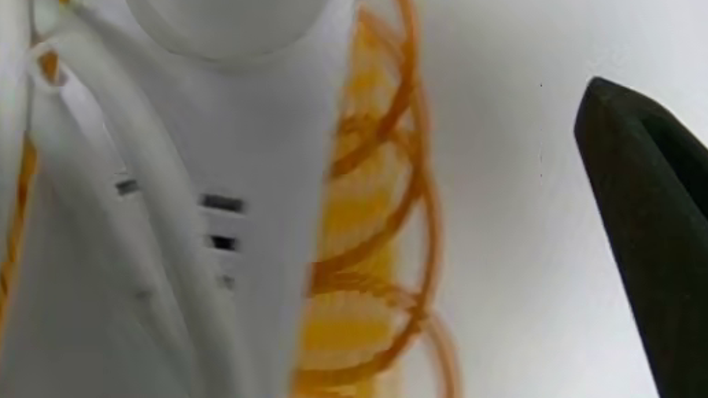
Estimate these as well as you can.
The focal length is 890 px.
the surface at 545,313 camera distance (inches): 11.8
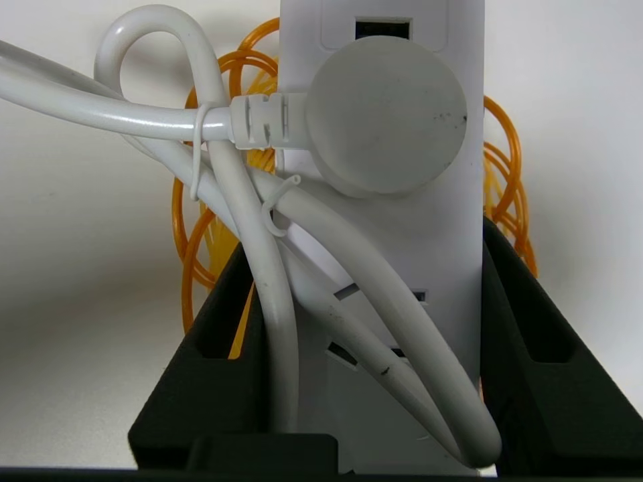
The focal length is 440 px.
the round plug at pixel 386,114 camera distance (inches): 3.5
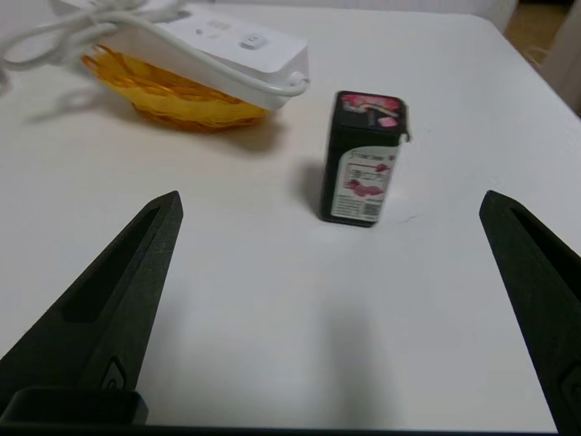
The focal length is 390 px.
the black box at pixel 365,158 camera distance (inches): 9.4
